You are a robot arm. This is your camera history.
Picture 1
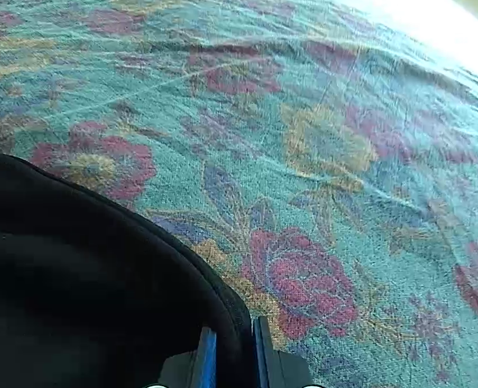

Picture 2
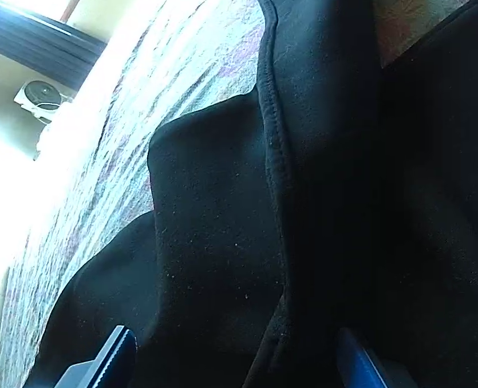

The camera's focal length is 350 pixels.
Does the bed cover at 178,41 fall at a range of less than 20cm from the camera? nope
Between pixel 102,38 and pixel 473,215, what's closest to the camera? pixel 473,215
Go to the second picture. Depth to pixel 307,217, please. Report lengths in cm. ~10.8cm
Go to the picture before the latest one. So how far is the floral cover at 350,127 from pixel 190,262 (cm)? ~18.0cm
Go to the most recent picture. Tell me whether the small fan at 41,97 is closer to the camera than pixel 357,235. nope
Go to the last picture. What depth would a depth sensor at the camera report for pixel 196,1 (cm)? ~47.2cm
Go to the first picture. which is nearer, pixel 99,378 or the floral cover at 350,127 pixel 99,378
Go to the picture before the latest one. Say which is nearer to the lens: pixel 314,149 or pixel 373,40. pixel 314,149
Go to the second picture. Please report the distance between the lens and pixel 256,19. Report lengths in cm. ~27.4cm
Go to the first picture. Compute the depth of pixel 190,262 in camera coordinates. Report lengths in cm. ~12.6cm
